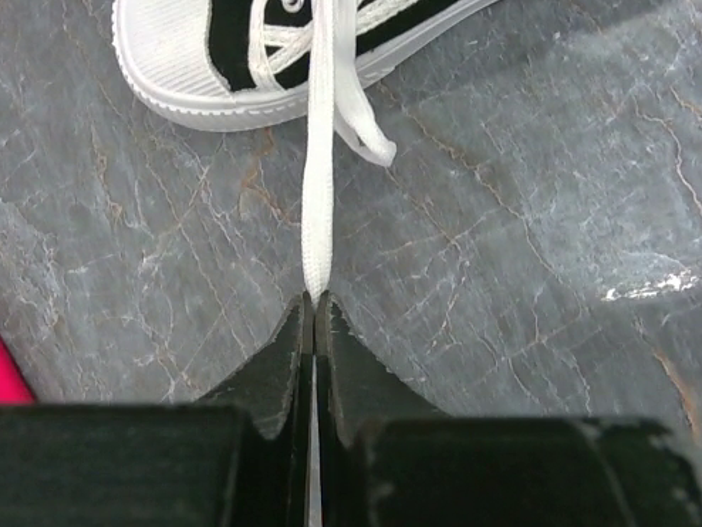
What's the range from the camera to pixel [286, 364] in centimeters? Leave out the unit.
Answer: 10
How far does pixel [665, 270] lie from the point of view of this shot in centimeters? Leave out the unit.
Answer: 19
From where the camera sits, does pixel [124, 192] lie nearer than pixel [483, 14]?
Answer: No
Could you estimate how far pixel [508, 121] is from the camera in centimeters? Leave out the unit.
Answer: 20
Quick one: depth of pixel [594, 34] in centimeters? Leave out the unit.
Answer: 18
